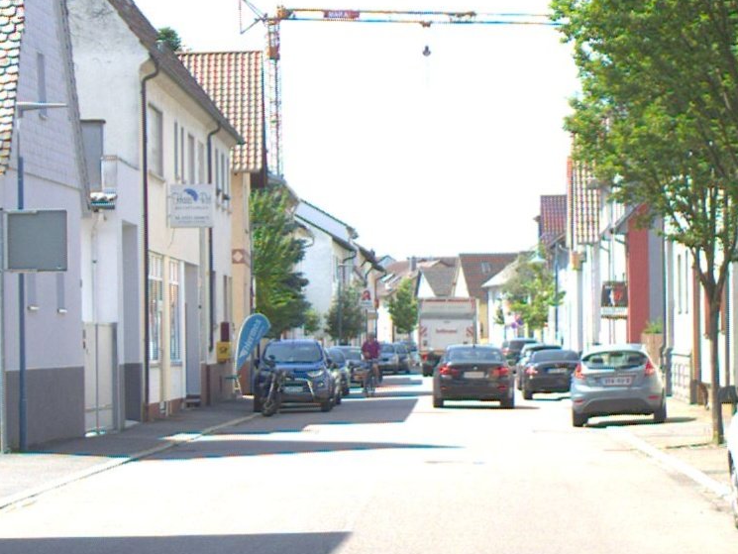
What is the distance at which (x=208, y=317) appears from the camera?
245 feet

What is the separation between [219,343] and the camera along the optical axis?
262ft

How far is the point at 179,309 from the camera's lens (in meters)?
68.1

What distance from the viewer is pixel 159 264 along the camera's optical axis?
210 feet

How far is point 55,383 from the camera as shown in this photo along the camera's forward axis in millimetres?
47400

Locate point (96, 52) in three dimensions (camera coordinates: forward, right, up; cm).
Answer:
(5366, -430, 354)

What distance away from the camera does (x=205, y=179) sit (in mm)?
70963

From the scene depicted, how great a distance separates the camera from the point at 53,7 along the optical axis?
49355mm

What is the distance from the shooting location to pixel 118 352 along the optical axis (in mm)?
56280

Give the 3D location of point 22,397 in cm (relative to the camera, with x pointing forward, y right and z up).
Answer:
(4692, -481, -166)

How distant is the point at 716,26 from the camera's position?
35.1 meters
